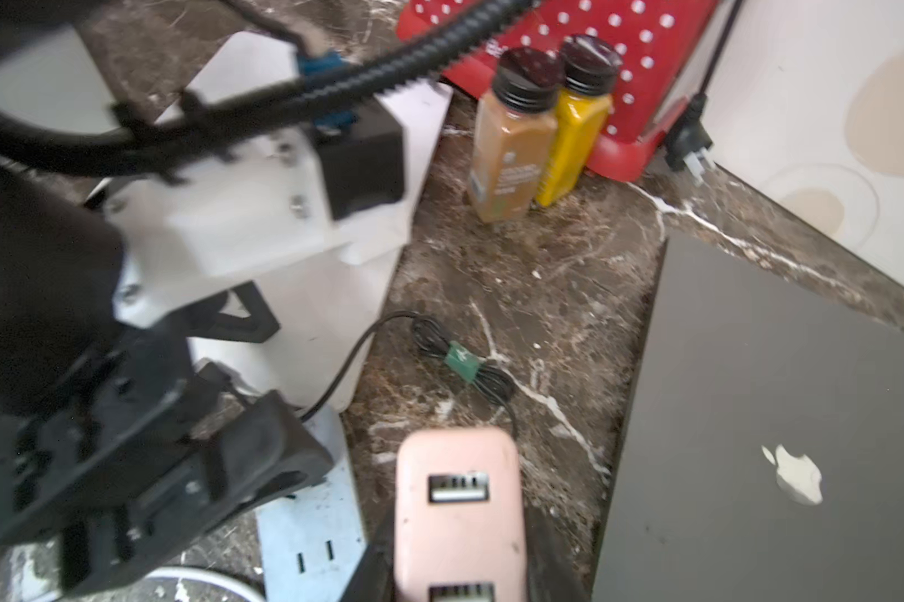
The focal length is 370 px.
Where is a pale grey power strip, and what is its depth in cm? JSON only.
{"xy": [307, 540], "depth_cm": 17.1}
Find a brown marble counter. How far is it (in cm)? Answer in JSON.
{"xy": [538, 285], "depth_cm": 28.5}
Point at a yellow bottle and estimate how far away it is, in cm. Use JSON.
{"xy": [573, 130], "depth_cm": 25.7}
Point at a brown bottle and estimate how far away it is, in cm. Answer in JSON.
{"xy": [509, 135], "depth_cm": 23.5}
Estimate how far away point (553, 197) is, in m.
0.31
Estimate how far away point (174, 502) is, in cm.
10.6
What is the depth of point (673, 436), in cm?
23.1
